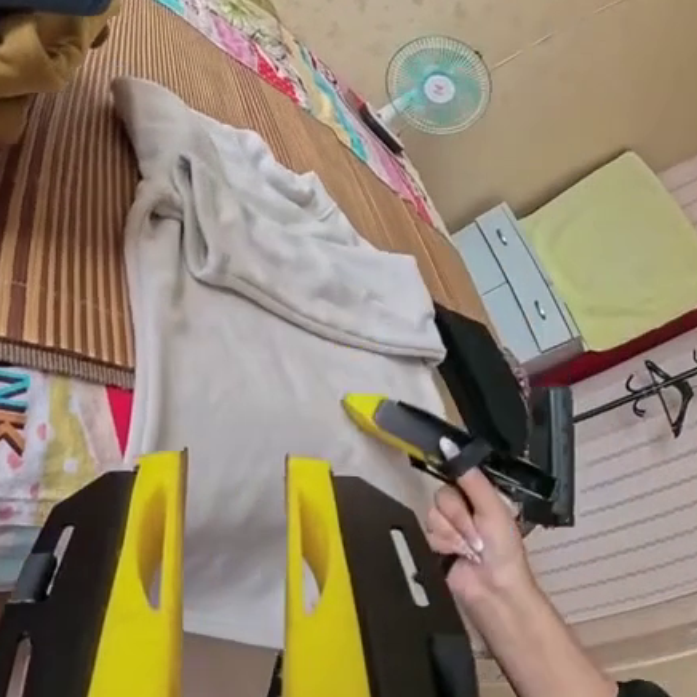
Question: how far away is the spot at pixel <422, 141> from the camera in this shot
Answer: It's 2.96 m away.

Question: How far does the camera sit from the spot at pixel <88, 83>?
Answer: About 0.52 m.

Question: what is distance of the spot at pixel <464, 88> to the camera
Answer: The depth is 2.14 m.

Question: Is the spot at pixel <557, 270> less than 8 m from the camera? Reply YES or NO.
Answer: YES

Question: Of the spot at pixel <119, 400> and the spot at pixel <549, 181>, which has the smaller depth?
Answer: The spot at pixel <119, 400>, I think.

